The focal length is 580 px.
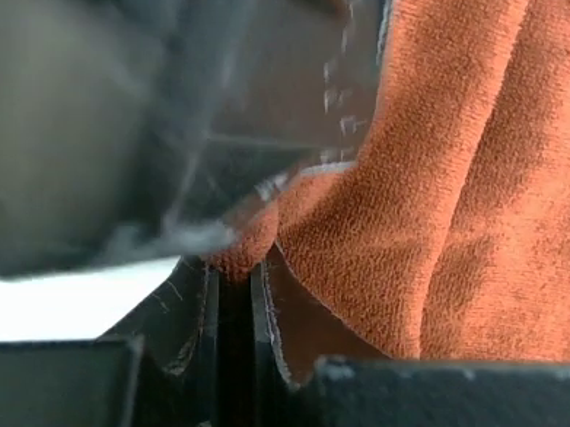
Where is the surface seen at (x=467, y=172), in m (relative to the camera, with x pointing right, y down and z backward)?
(0.046, -0.011, -0.149)

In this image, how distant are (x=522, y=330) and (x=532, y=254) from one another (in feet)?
0.08

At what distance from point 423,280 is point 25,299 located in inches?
4.37

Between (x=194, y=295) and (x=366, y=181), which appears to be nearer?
(x=194, y=295)

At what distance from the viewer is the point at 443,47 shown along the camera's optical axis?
13.8 centimetres

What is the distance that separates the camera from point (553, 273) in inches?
7.19

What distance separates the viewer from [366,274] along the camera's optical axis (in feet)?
0.47

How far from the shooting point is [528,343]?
19.0cm

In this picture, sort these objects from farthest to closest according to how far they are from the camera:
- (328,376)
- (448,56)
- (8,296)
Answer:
(8,296), (448,56), (328,376)

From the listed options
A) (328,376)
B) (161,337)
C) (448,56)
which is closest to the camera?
(328,376)

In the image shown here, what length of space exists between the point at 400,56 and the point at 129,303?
101 millimetres

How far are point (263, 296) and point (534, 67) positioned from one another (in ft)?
0.36

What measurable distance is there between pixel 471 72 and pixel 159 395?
121 mm

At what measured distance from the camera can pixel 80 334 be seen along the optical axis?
16.7 centimetres

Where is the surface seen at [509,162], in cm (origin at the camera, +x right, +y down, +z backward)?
(6.3, -1.5, -16.6)

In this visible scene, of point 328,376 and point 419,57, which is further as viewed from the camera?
point 419,57

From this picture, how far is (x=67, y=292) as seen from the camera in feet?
0.54

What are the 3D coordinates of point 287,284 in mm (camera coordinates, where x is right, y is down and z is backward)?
(0, 13, -106)

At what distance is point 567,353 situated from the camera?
19.4 centimetres

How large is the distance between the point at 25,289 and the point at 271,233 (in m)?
0.08

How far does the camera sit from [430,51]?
138 millimetres

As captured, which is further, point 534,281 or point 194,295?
point 534,281

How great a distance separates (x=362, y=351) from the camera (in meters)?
0.08
